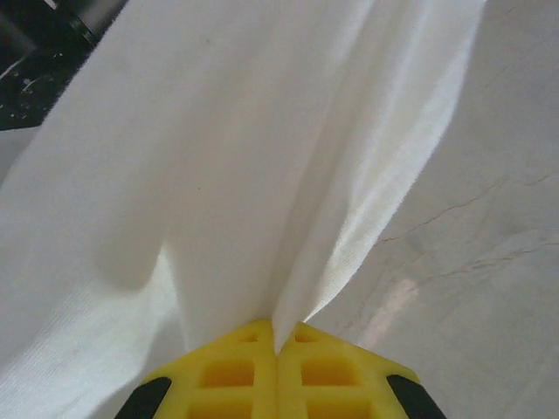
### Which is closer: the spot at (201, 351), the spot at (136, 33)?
the spot at (201, 351)

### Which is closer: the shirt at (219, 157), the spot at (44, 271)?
the spot at (44, 271)

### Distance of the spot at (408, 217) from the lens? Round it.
15 cm

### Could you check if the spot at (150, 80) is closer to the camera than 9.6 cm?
nope

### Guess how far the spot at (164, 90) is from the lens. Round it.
14 cm

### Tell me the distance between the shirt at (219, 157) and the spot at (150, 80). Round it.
4 cm

